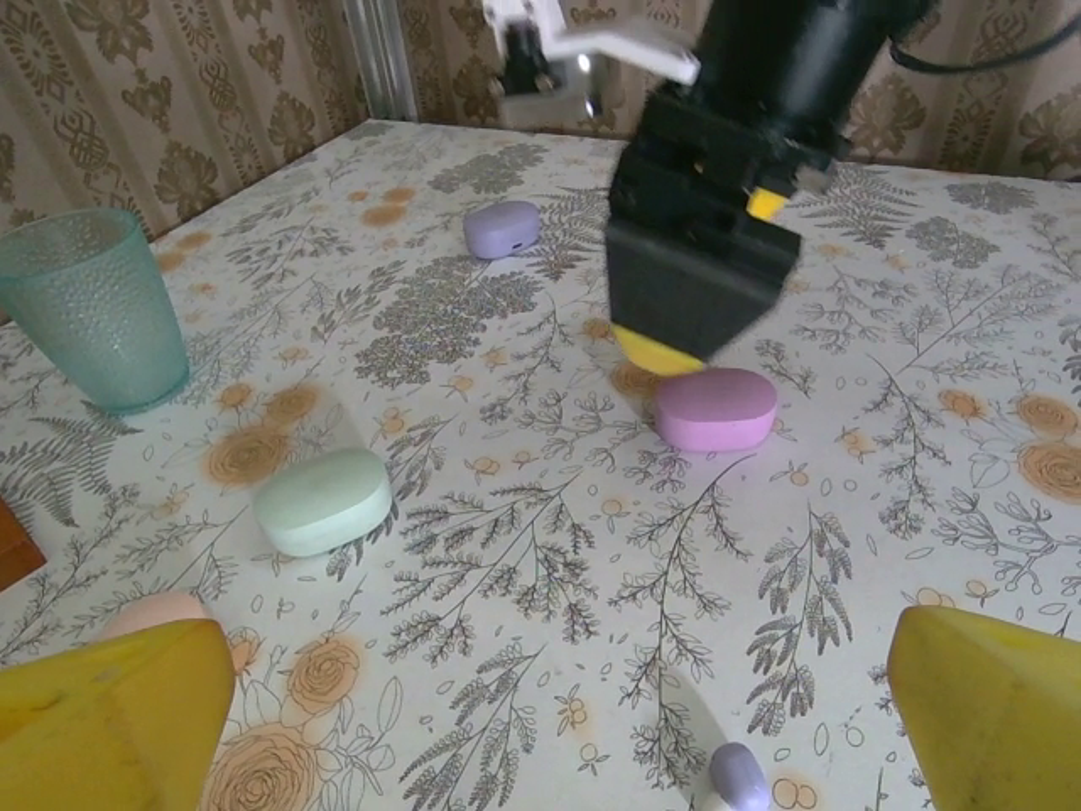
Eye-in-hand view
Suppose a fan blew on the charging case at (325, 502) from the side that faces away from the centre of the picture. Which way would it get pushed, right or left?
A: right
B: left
A
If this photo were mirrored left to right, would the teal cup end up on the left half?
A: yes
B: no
B
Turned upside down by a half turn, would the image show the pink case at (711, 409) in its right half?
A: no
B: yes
A
